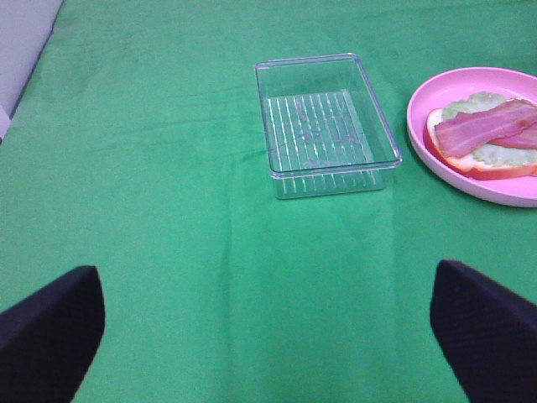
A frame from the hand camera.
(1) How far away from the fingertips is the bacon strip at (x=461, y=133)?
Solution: 40.9cm
